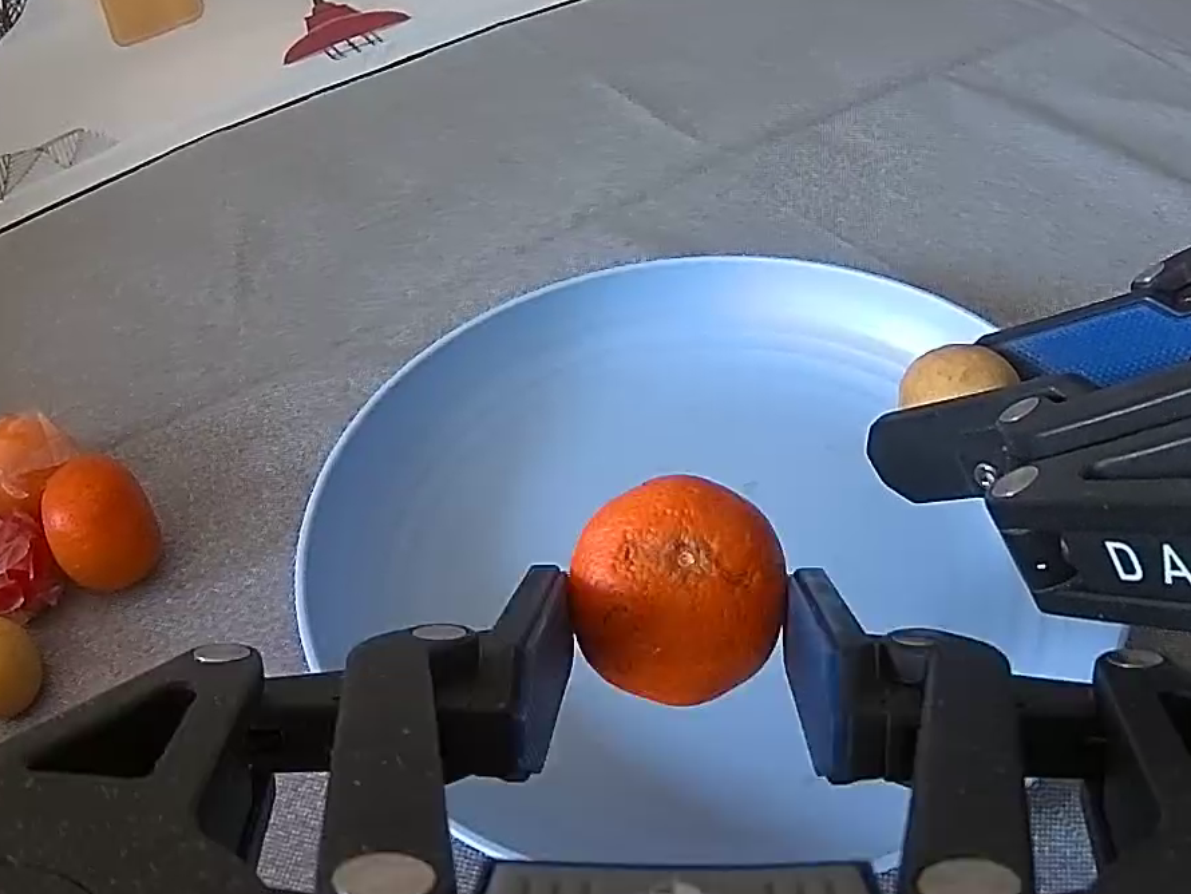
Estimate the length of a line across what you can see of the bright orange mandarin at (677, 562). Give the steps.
Actual size ≈ 3.5 cm
Edge pixels: (677, 475), (677, 704)
Size in the image = 704 − 475 = 229 px
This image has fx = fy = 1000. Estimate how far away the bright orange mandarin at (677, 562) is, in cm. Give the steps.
Depth = focal length × actual size / size in the image = 1000 × 3.5 / 229 = 15.3 cm
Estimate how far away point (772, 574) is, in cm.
14.7
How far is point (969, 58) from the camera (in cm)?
47.6
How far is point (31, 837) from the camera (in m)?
0.058
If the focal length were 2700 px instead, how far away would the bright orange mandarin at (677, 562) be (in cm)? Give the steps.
Depth = focal length × actual size / size in the image = 2700 × 3.5 / 229 = 41.3 cm
